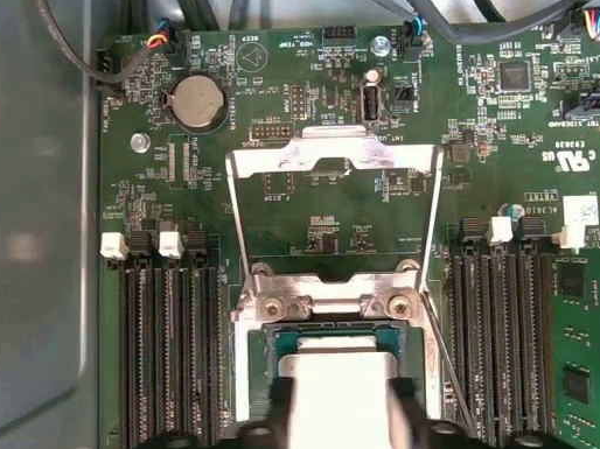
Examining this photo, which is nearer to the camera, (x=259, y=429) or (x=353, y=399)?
(x=259, y=429)

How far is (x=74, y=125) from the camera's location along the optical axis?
17.0cm

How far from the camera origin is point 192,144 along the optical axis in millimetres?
181

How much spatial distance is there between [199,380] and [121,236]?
0.199ft

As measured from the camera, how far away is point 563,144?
17.3 centimetres

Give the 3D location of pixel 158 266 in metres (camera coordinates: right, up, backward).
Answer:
(-0.053, -0.016, -0.174)

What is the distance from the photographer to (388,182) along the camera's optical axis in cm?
17.6

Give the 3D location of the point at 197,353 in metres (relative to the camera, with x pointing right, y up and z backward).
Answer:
(-0.038, -0.048, -0.175)

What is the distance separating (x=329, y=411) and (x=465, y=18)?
0.538 ft

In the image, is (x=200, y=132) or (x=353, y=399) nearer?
(x=353, y=399)

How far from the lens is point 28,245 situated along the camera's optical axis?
14.4cm

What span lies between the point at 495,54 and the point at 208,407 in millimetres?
174

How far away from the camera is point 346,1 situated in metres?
0.194

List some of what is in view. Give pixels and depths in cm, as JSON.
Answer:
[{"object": "cpu", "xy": [343, 381], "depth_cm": 16.0}]

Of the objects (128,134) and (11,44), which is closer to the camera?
(11,44)

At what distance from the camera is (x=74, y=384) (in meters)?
0.166

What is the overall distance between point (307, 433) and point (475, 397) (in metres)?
0.063

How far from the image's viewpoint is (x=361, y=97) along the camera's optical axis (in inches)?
6.48
